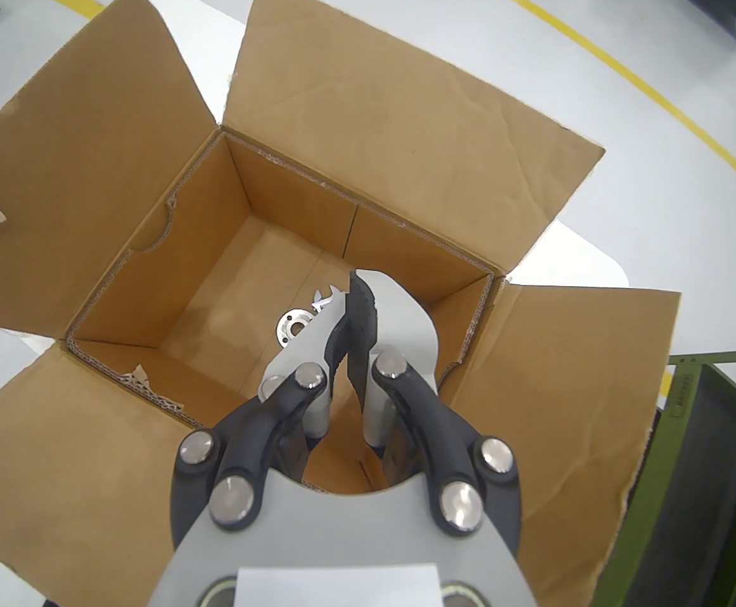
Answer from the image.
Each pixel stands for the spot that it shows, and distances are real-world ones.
Estimate the distance that separates the point at (549, 238) and the point at (590, 549). Use a full sentence.
The segment joining the point at (549, 238) and the point at (590, 549) has a length of 0.450 m.
Compute the depth difference, the point at (621, 195) minus the point at (301, 80). Use a full sentence.
The point at (621, 195) sits deeper in the scene than the point at (301, 80), by 1.121 m.
Which object lies further away from the lens, the point at (574, 2) or the point at (590, 549)? Use a full sentence.
Of the point at (574, 2) and the point at (590, 549), the one farther from the camera is the point at (574, 2).
The point at (549, 238) further away than the point at (653, 575)? Answer yes or no.
No
How far from the camera would you say the point at (118, 539) is? Use a full sentence.
Looking through the camera, the point at (118, 539) is about 0.171 m away.
The point at (574, 2) is how far from the point at (653, 575)? Use a full sentence.
distance from the point at (653, 575) to the point at (574, 2) is roughly 2.630 m
Taking depth into account, what's the distance between the point at (118, 539) and the point at (301, 80)? Use a full sentence.
Going straight from the point at (118, 539) to the point at (301, 80) covers 0.360 m.
